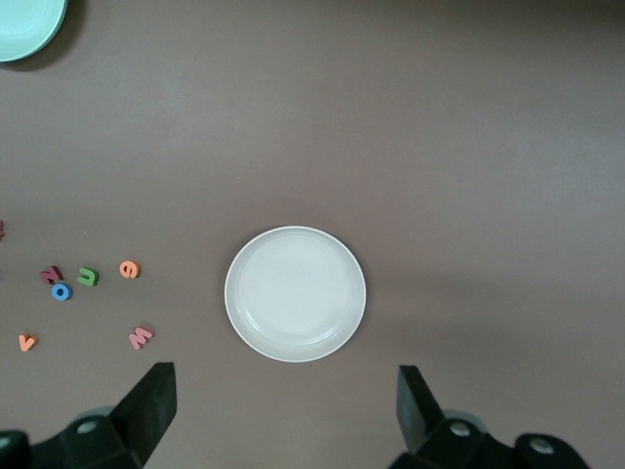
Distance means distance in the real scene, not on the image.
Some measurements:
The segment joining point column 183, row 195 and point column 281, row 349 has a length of 26.3cm.
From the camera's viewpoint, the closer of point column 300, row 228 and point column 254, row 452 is point column 300, row 228.
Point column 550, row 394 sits 56.5cm from the camera.
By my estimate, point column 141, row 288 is 55.8cm from the camera.
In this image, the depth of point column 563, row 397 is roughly 56.6cm.
